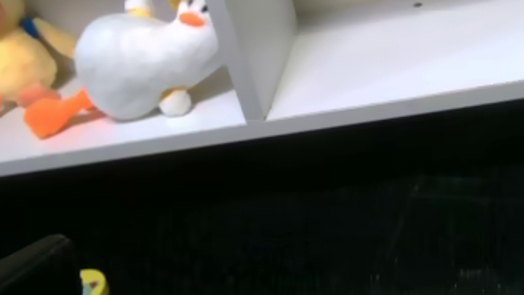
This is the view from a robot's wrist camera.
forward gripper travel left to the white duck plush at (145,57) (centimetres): 23.7
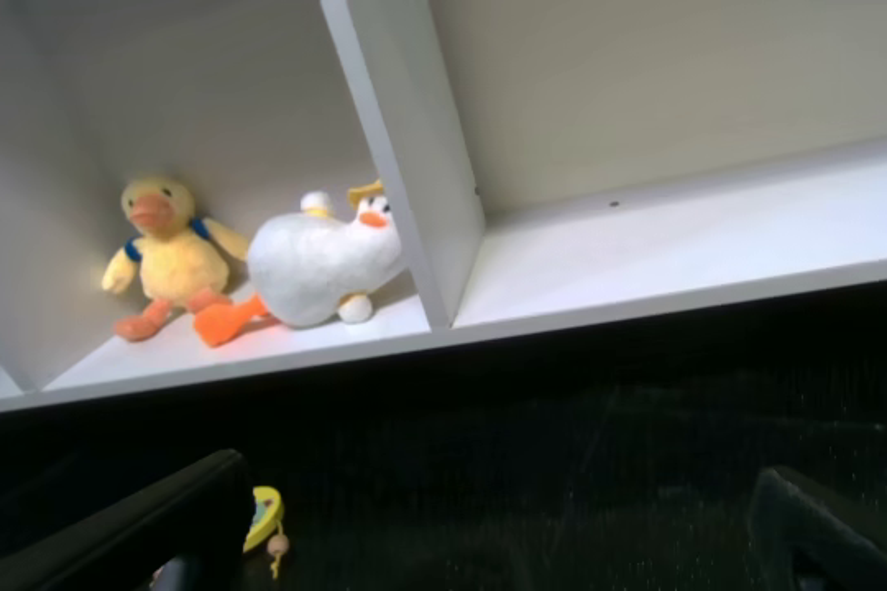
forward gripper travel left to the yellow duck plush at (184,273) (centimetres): 31.3
